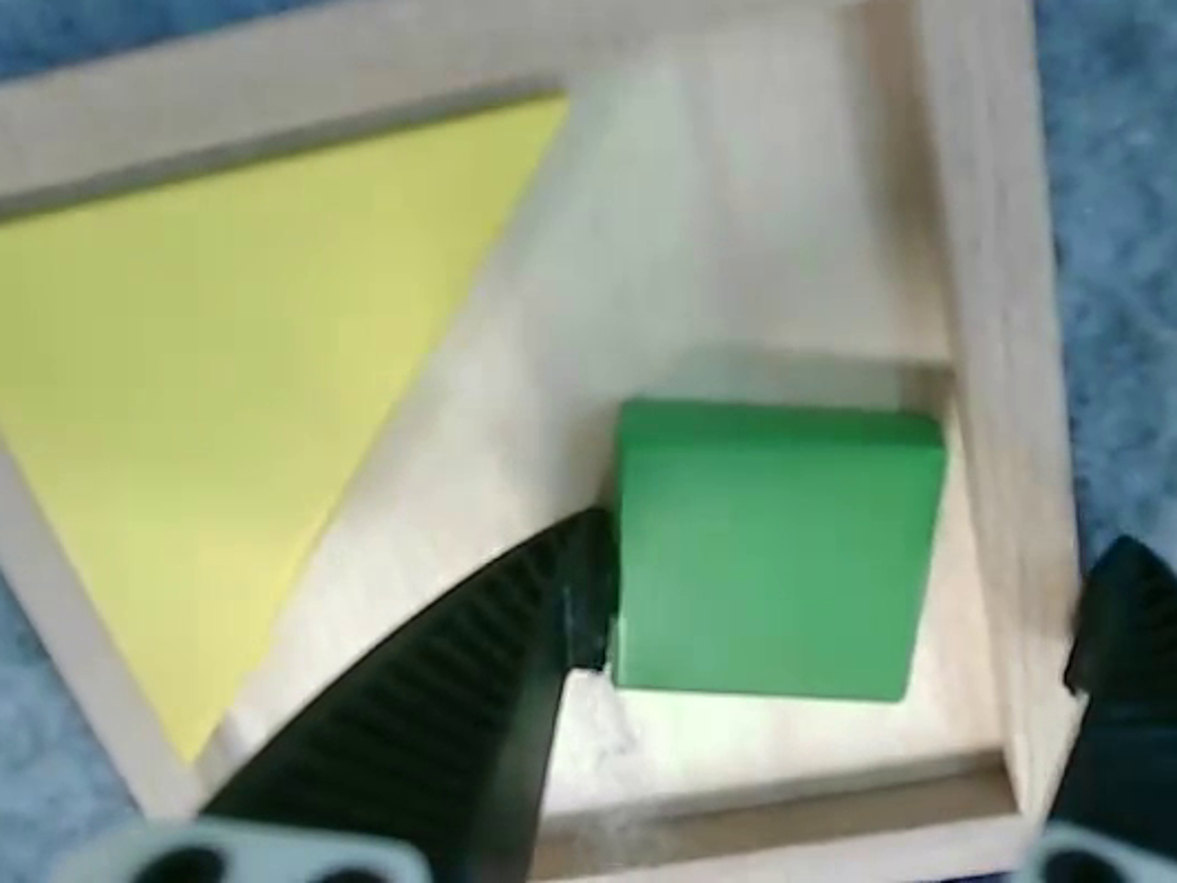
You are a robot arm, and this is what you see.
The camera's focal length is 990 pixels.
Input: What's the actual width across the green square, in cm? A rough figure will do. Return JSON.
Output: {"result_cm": 3}
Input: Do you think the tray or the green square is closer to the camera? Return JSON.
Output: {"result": "tray"}
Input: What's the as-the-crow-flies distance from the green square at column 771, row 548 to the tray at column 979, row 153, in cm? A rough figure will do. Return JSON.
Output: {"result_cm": 5}
